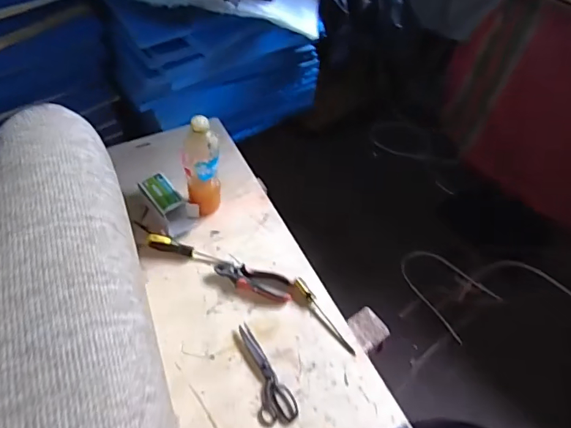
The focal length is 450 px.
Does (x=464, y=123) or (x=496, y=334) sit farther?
(x=464, y=123)

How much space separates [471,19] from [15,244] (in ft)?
4.832

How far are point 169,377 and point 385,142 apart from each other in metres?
1.294

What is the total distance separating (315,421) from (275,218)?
43.2 cm

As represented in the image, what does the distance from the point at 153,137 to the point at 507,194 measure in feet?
4.046

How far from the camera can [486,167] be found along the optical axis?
1662 millimetres

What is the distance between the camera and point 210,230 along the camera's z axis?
104.9 cm

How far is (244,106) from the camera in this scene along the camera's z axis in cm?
131.3

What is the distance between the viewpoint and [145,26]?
94.7cm

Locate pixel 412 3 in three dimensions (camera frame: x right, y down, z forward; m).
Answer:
(0.458, -0.761, 1.568)

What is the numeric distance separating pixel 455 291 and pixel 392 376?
35.5cm

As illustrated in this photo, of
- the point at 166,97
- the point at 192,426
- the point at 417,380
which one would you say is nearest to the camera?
the point at 192,426

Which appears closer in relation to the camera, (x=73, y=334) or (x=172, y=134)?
(x=73, y=334)

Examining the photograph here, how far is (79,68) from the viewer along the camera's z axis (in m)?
1.177

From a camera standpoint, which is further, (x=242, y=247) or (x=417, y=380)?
(x=417, y=380)

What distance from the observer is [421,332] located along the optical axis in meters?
1.439

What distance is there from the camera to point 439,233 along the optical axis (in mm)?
1729

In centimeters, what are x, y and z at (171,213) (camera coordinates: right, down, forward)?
(-26.0, -0.5, 103.7)

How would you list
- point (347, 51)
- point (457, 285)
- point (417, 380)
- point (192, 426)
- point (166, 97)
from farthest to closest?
point (347, 51) > point (457, 285) > point (417, 380) > point (166, 97) > point (192, 426)

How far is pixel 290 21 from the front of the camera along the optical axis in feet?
3.053

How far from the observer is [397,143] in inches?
71.22

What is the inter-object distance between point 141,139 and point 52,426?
0.907m

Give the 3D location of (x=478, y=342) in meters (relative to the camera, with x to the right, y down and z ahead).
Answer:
(0.609, 0.399, 1.487)
